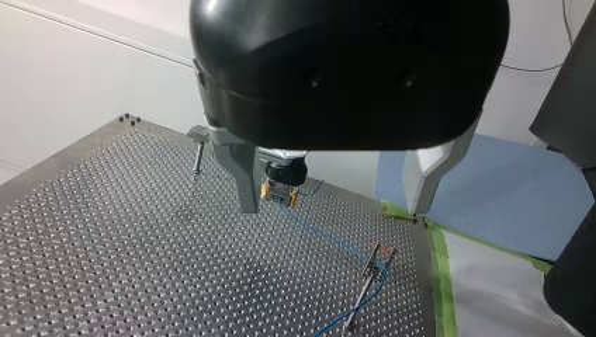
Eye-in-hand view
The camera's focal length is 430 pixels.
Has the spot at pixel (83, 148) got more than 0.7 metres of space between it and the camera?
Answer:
Yes.
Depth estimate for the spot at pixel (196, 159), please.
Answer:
Approximately 1.00 metres.
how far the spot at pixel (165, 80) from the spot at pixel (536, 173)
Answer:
Approximately 1.26 metres.
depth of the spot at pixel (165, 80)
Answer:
Approximately 1.50 metres.
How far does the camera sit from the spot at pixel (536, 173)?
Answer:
Approximately 1.33 metres.
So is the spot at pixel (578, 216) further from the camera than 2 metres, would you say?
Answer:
No.
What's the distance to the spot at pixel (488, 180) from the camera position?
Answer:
Approximately 1.28 metres.
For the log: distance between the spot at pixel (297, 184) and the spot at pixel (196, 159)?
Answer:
Approximately 0.35 metres.
